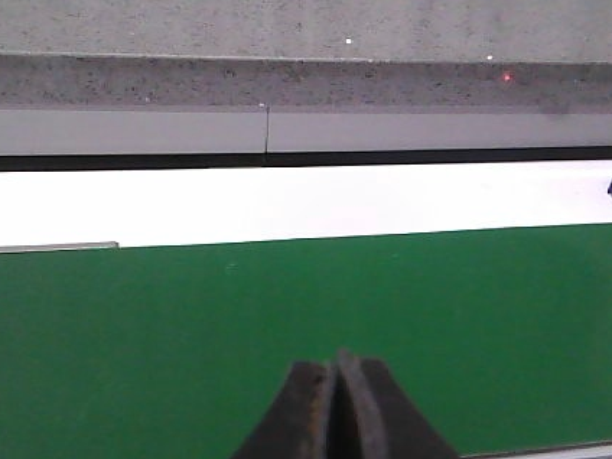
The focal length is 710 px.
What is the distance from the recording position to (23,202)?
53.0 cm

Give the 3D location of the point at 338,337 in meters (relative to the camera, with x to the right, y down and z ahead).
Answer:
(0.016, 0.053, 0.350)

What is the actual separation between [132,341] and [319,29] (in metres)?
0.340

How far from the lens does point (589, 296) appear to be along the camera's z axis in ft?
1.263

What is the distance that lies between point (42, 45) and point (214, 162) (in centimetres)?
15.2

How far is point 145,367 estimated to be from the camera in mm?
328

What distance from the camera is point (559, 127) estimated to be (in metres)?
0.604

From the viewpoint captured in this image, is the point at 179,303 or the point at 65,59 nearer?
the point at 179,303

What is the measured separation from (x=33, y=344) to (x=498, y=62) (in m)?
0.406

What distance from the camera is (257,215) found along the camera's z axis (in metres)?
0.539

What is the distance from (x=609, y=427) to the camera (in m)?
0.315

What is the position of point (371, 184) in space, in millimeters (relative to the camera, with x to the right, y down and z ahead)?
(54, -38, 586)

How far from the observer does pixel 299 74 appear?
0.541 m

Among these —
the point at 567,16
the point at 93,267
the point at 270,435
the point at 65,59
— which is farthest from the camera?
the point at 567,16

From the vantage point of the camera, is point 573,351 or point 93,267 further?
point 93,267

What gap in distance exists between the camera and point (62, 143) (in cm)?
56.1

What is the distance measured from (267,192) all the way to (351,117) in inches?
3.67

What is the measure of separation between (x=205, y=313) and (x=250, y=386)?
51 millimetres

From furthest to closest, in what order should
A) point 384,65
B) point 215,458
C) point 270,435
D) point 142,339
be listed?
point 384,65 > point 142,339 > point 215,458 > point 270,435

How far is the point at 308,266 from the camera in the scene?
0.391 metres

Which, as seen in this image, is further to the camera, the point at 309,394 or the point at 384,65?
the point at 384,65

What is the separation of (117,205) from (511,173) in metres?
0.329

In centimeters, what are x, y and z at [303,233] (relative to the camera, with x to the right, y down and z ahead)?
(-0.2, 0.3, 52.7)
